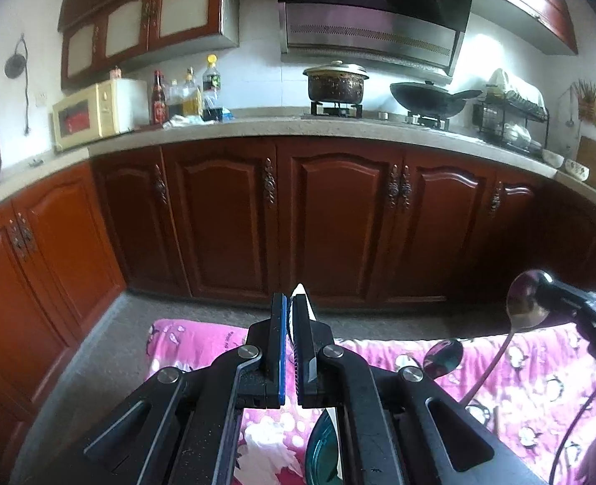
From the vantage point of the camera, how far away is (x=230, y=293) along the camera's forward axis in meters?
1.043

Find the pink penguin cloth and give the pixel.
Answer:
(519, 385)

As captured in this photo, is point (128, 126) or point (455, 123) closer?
point (128, 126)

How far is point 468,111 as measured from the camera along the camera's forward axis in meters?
1.077

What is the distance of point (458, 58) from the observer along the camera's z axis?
852 millimetres

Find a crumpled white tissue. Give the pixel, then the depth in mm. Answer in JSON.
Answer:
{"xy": [265, 456], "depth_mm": 191}

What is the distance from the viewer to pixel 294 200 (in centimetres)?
82.8

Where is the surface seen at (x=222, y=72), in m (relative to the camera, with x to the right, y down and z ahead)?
(-0.381, -0.884, 1.077)

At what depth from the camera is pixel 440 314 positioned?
1084 mm

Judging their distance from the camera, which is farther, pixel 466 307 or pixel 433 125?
pixel 466 307

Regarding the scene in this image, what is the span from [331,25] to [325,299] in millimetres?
1234

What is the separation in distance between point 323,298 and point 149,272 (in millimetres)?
787

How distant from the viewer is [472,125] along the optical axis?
111.0cm

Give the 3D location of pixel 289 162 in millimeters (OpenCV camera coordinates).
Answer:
(-26, -245, 767)

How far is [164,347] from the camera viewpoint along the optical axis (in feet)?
0.978

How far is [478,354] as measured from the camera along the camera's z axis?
26.3 cm

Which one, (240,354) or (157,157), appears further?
(157,157)

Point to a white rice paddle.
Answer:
(301, 291)

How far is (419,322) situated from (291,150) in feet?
3.037

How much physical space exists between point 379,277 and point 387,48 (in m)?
1.071

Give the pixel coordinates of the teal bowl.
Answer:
(321, 461)
